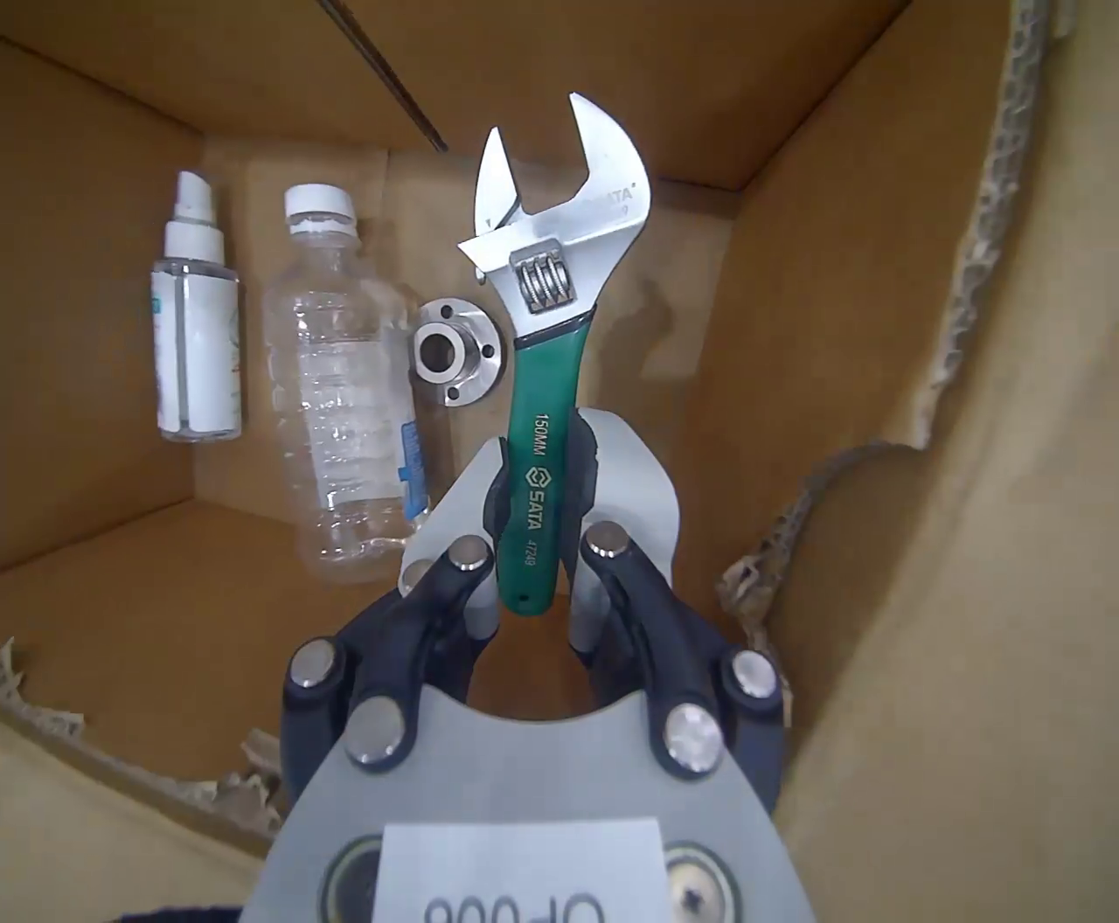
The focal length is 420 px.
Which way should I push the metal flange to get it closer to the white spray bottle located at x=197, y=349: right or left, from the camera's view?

left

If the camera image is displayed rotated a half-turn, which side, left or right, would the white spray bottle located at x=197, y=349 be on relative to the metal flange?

right

